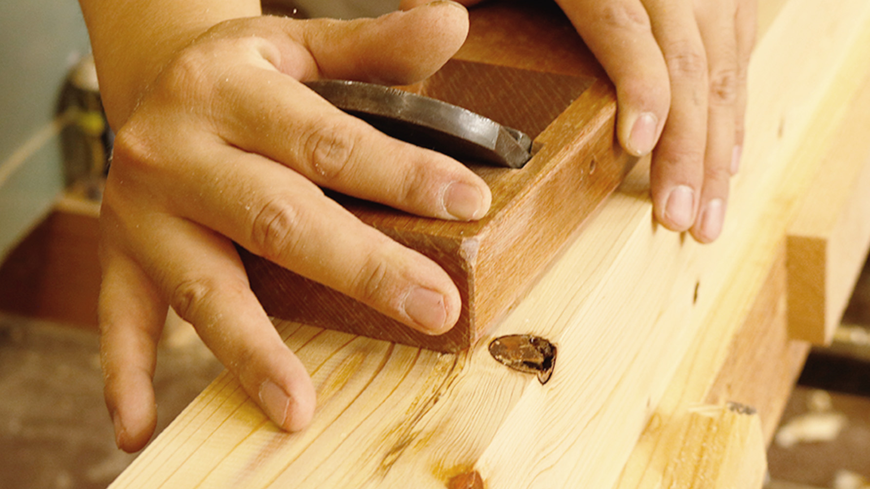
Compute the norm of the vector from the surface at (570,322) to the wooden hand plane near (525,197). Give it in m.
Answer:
0.044 metres.
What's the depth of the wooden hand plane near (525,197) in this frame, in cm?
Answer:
52.1 centimetres.
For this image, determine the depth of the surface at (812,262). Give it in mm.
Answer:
705 millimetres.
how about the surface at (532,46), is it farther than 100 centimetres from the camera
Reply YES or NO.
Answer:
NO.
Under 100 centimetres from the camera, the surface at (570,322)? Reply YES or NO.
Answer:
YES.
